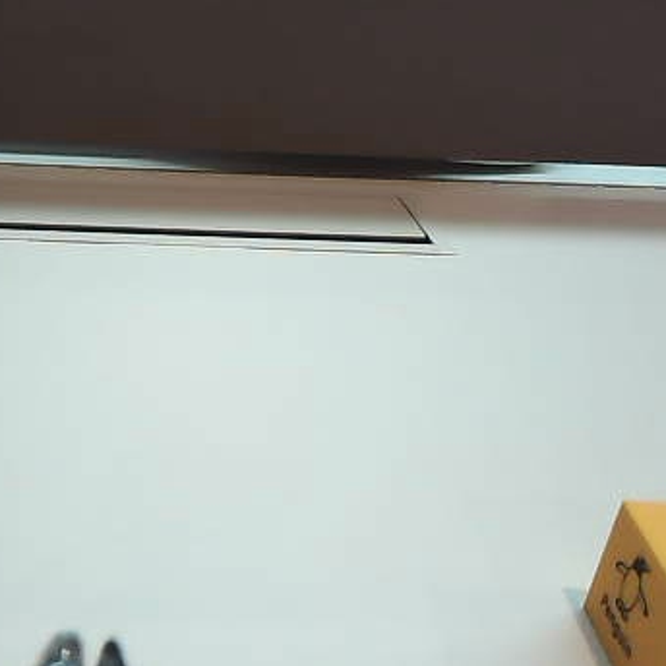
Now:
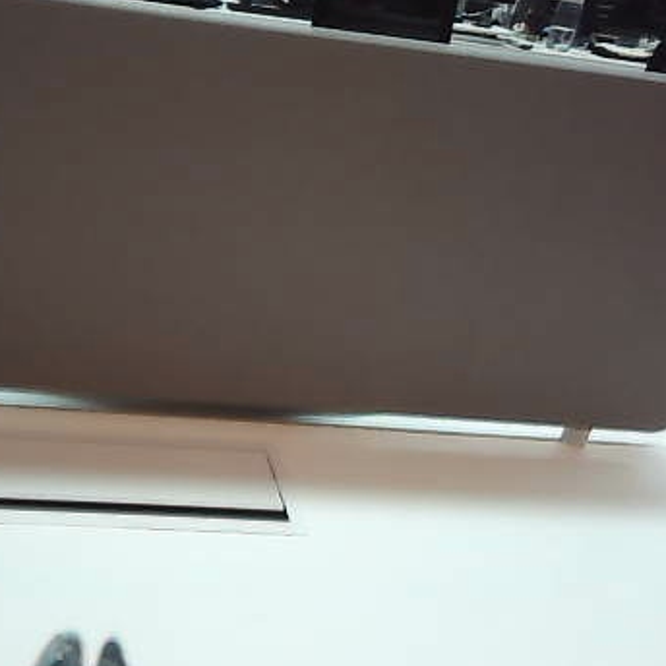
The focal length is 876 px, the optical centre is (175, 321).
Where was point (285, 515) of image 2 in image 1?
[428, 241]
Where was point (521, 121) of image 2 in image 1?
out of view
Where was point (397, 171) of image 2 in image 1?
out of view
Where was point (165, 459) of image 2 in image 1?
[290, 203]
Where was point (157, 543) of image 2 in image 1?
[287, 260]
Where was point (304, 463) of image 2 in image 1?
[446, 207]
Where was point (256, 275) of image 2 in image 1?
out of view
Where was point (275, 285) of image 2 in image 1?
[408, 1]
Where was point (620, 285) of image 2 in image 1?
out of view
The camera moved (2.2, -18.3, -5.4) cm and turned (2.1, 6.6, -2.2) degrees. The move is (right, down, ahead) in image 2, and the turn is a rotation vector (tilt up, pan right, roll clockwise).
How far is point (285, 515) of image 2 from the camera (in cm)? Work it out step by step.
Same point in image 1: (428, 241)
Lens distortion: small
Corrected for the turn = (428, 241) rotated by (-2.1, -6.6, 2.2) degrees = (323, 283)
Disparity in y = 283 - 515 = -232 px
Pixels from centre = 283 - 321 = -38 px
Depth = (focal length * move down - pixels from centre * move ahead) / disparity = (876 * (-18.3) - (-38) * (-5.4)) / (-232) = (-16030.8 - 205.2) / (-232) = -16236 / (-232) = 70.0 cm
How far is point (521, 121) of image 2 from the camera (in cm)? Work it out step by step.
Same point in image 1: out of view, so can't triangulate
Estimated depth: about 71.0 cm
